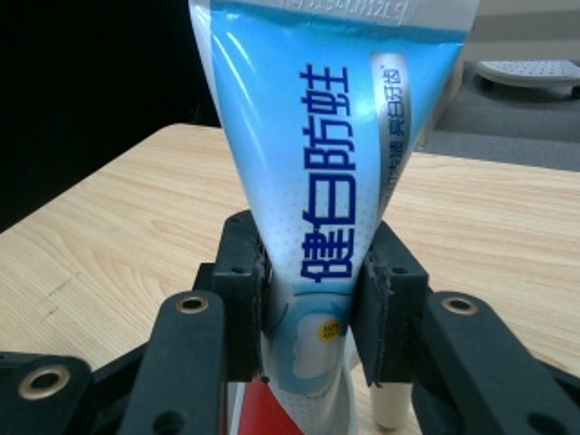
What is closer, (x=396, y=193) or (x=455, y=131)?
(x=396, y=193)

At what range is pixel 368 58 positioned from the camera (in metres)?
0.078

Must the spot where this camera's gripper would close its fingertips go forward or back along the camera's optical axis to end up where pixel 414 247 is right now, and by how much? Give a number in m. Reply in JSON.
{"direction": "forward", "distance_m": 0.177}

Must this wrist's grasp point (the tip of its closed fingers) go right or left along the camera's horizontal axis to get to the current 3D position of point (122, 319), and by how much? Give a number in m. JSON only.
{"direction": "left", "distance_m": 0.124}

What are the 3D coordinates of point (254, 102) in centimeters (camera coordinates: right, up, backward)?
(-0.7, 2.2, -7.4)

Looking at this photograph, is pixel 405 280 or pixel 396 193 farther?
pixel 396 193

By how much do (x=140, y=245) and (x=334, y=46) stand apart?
310 mm

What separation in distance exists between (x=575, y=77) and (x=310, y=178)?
1.897 meters

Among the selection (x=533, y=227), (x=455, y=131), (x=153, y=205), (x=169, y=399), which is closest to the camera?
(x=169, y=399)

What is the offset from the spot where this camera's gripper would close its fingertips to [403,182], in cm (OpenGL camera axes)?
(9.8, 3.8, -24.3)

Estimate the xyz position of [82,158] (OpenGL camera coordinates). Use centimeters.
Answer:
(-78.7, 22.3, -144.6)

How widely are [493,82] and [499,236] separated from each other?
6.075 feet

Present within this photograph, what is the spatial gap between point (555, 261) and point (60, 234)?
419mm

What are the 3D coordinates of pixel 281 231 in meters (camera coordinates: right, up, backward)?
(-0.002, -0.003, -0.078)

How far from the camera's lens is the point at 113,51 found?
1402 millimetres

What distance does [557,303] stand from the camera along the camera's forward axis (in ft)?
0.774

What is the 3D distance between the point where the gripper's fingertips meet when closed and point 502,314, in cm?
18.0

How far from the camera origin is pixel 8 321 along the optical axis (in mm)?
296

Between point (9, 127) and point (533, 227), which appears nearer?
point (533, 227)

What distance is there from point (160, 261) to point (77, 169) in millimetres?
1340

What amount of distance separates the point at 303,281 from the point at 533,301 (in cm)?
21.6

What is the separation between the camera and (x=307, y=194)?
0.251 ft

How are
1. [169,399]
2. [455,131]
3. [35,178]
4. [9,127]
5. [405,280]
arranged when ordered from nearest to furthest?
[169,399] < [405,280] < [9,127] < [35,178] < [455,131]

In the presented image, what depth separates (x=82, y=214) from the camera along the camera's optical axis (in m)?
0.406

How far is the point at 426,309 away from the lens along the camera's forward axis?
7.1cm

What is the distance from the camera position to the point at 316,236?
7.9 centimetres

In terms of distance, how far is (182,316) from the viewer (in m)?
0.065
